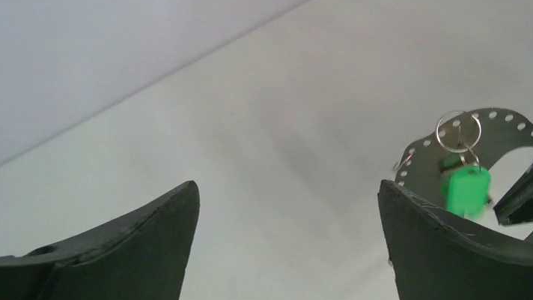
[request] How much further along its pointing direction must the tool tip go to reach the level of the green-tagged key, in millimeters? Tell me briefly.
[reply] Approx. 25 mm.
[request] Say whether the arm needs to shift left or right to align with the green-tagged key. Tell me briefly.
[reply] Easy: right.
